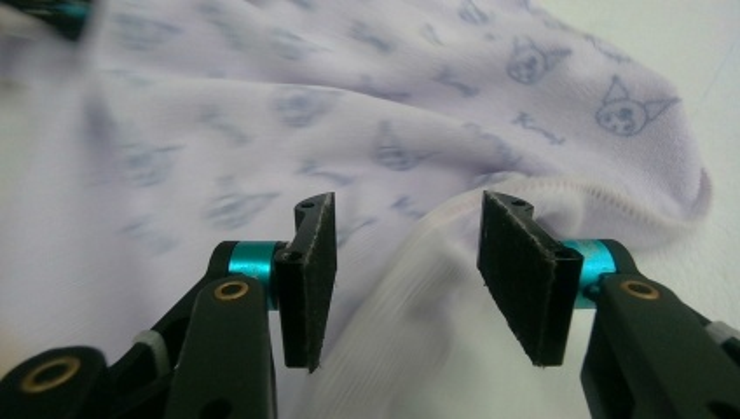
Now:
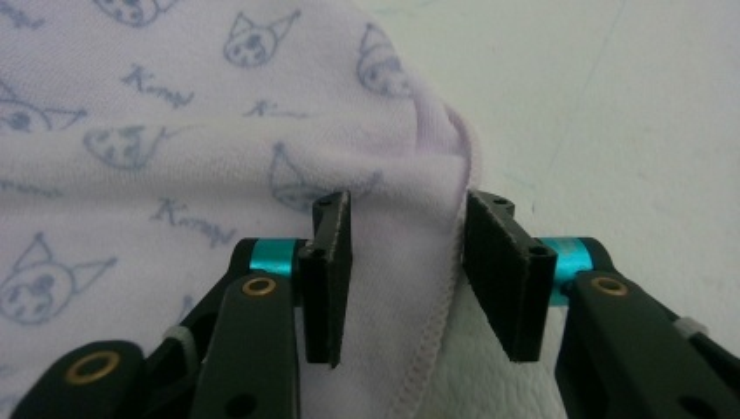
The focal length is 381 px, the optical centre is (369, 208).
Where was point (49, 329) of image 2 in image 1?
[372, 187]
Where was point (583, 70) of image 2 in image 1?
[698, 93]
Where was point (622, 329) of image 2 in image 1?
on the gripper
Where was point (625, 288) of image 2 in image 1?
on the gripper
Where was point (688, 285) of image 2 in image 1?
out of view
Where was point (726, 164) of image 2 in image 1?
out of view
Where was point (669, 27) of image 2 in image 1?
out of view
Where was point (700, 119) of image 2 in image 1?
out of view
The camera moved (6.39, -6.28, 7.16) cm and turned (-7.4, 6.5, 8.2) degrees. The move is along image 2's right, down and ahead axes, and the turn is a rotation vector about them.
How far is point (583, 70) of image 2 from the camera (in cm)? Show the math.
Match in image 1: (698, 93)
Lens distortion: small
With the camera's turn undone = (698, 93) rotated by (7.4, -6.5, -8.2) degrees = (622, 7)
Disparity in y = 7 - 70 = -63 px
Pixels from centre = 7 - 208 = -201 px
Depth = (focal length * move down - pixels from centre * move ahead) / disparity = (381 * (-6.28) - (-201) * 7.16) / (-63) = (-2392.68 - (-1439.16)) / (-63) = -953.52 / (-63) = 15.1 cm
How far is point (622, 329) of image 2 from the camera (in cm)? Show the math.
Match in image 1: it moves with the camera, so can't triangulate
Depth ≈ 5.5 cm
